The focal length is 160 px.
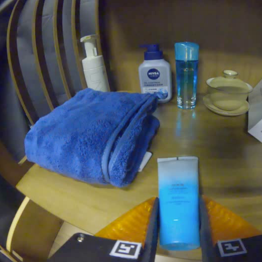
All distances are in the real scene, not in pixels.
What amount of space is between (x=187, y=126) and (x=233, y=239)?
211mm

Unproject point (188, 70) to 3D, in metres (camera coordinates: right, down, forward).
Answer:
(0.086, -0.112, 0.236)

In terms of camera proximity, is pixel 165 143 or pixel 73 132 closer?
pixel 73 132

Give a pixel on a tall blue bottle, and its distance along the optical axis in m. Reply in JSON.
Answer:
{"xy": [187, 74], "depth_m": 0.241}

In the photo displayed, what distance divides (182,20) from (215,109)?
221mm

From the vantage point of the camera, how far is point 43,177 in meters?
0.207

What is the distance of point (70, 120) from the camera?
0.203 metres

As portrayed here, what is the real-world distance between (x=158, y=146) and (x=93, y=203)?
0.119 metres

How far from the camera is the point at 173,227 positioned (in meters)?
0.097

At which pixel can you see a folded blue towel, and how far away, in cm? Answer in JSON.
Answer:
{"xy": [92, 134], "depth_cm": 16.8}

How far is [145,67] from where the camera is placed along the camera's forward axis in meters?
0.276

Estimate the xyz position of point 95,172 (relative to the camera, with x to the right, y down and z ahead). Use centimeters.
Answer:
(-3.6, 4.6, 15.5)

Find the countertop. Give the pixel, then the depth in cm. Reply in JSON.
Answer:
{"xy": [256, 177], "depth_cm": 13.8}

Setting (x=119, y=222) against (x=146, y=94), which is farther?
(x=146, y=94)

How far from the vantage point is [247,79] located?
0.263 metres

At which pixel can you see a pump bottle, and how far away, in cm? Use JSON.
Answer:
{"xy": [155, 75], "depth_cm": 28.2}

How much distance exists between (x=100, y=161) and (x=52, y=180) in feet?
0.335

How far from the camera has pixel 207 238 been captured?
0.212 ft

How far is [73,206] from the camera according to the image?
0.528ft

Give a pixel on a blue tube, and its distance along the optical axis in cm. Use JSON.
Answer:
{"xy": [178, 202], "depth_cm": 11.5}

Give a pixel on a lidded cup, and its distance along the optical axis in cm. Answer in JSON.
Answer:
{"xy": [228, 92], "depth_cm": 21.1}

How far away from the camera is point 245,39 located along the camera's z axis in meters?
0.212

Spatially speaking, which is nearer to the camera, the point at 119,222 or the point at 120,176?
the point at 119,222
